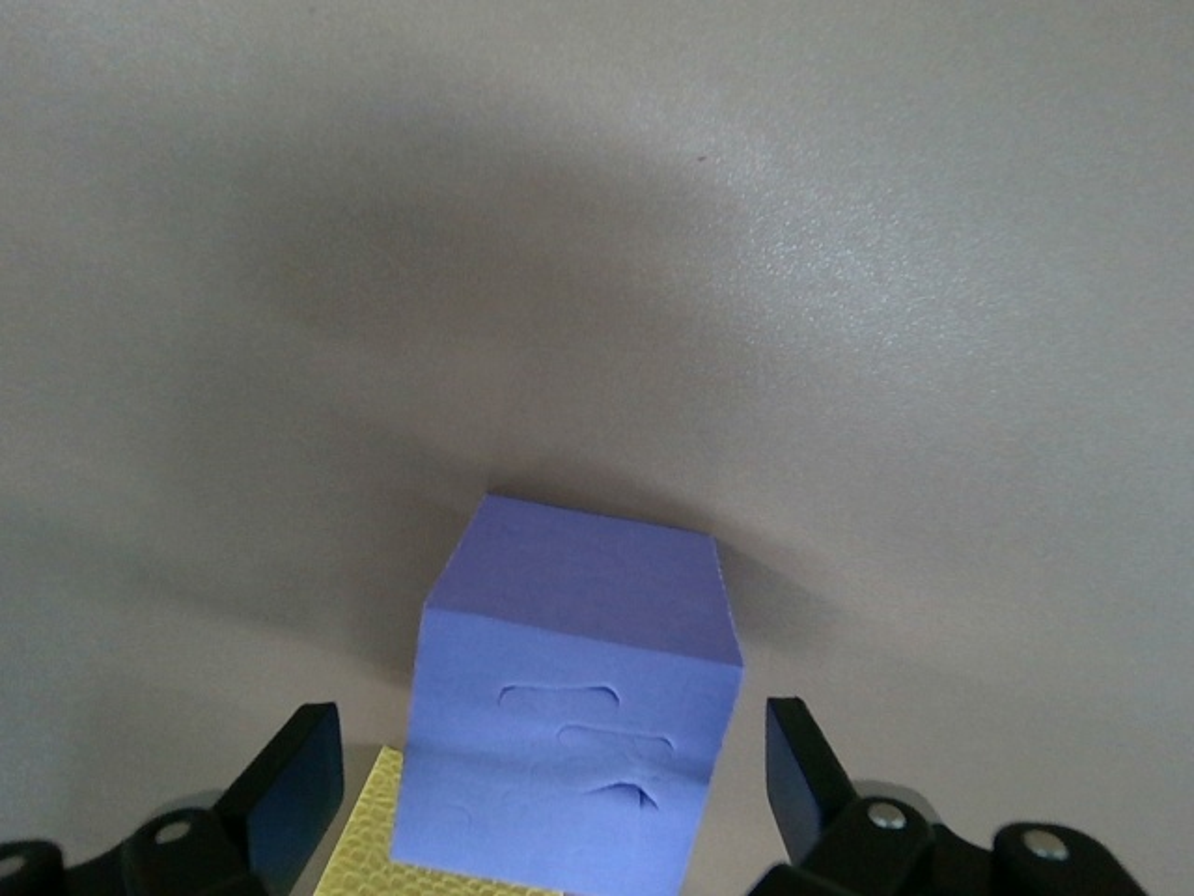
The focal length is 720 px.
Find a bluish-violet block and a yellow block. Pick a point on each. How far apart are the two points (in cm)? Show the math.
Bluish-violet block: at (579, 667), depth ≈ 13.1 cm
Yellow block: at (359, 868), depth ≈ 17.1 cm
Gap across the image ≈ 8.1 cm
Depth gap = 17.1 - 13.1 = 4.0 cm
Straight-line distance = sqrt(gap across the image^2 + depth gap^2) = sqrt(8.1^2 + 4.0^2) = 9.0 cm
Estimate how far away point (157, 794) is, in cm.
21.2
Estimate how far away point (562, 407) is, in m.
0.17
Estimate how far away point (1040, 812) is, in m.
0.20
